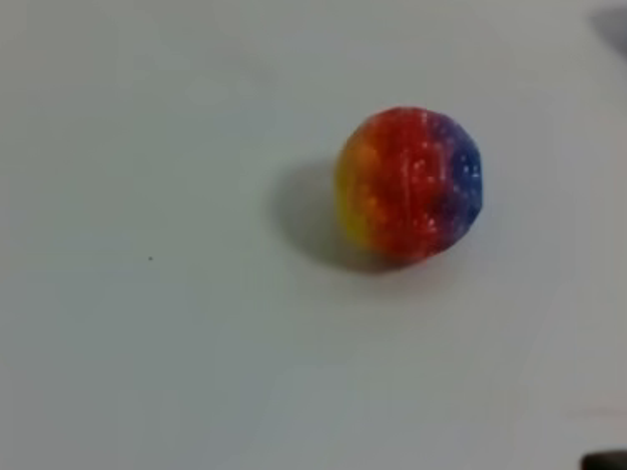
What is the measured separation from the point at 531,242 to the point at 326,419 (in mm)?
129

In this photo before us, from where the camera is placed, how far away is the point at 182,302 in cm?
40.5

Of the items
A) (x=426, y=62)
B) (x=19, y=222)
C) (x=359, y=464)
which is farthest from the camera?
(x=426, y=62)

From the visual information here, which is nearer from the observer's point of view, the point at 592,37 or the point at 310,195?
the point at 310,195

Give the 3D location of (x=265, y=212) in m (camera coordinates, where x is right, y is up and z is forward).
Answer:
(-0.021, 0.010, 0.444)

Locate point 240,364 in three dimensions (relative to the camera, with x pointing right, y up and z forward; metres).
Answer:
(-0.028, -0.050, 0.387)

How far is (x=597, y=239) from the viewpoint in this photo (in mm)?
447

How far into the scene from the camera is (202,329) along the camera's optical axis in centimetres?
39.7

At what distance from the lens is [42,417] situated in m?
0.364

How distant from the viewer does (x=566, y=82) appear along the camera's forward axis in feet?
1.712

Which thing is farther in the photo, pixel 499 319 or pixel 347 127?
pixel 347 127

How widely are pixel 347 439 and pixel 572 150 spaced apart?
0.642 ft

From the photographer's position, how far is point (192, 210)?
0.441 metres

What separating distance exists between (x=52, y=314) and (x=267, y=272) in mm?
89

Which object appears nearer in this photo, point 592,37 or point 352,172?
point 352,172

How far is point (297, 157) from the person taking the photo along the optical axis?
1.540ft

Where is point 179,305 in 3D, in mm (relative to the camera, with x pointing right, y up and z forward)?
(-54, -28, 404)

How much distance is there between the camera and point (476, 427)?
0.376 metres

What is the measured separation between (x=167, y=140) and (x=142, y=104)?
0.029 m

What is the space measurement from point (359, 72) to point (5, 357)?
23.3 cm

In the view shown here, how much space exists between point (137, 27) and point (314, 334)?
218 millimetres

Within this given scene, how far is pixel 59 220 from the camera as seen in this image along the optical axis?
1.412ft

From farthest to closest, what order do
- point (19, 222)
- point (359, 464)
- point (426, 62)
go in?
point (426, 62), point (19, 222), point (359, 464)
